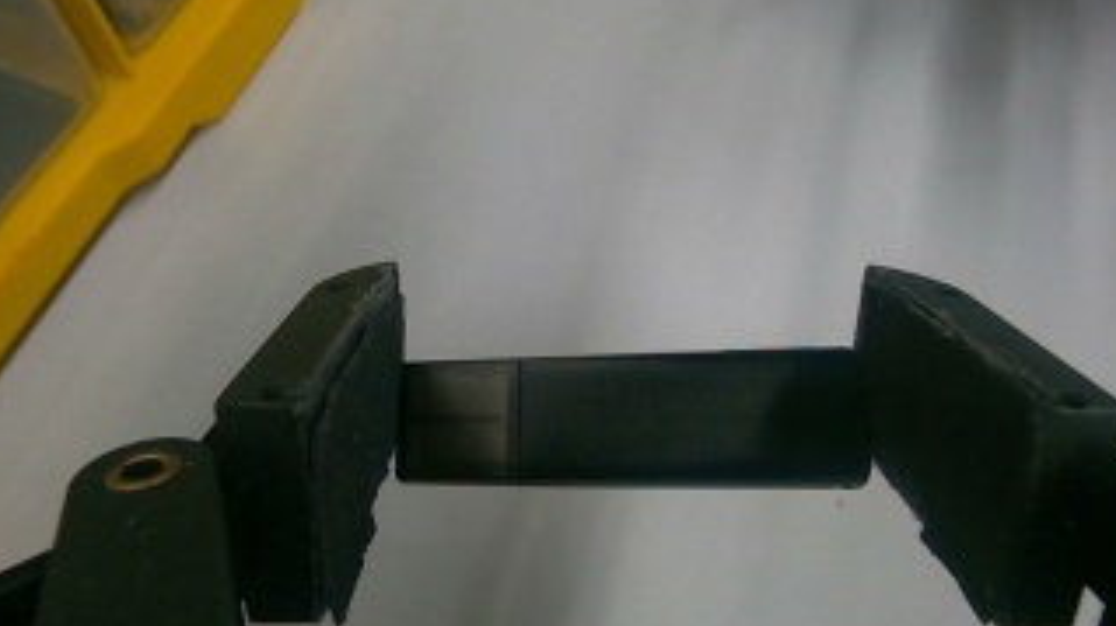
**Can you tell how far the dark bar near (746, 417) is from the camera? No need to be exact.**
3 in.

